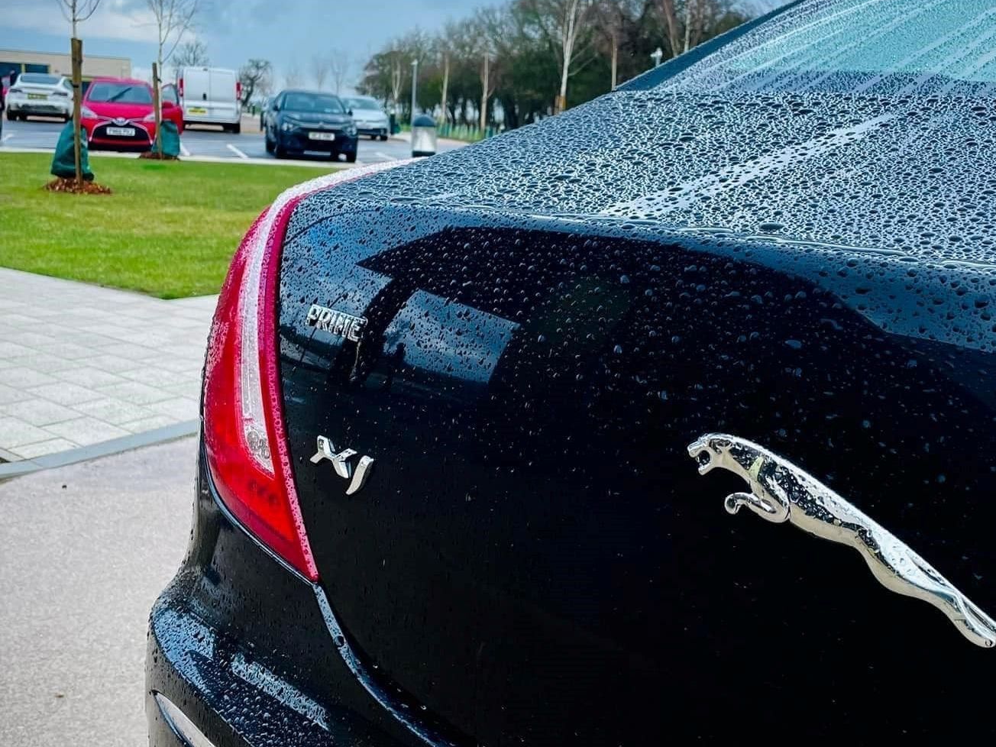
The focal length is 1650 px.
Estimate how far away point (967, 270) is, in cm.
148.0
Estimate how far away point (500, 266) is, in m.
1.516
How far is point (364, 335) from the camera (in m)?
1.530
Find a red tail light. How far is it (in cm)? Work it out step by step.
Position in the image: (256, 389)
Endpoints: (253, 534), (280, 195)
Size in pixels = √((280 - 253)² + (534 - 195)²) = 340 px
Physical size ≈ 32.0 cm
Depth = focal length × physical size / size in pixels = 1650 × 32.0 / 340 = 155.3 cm
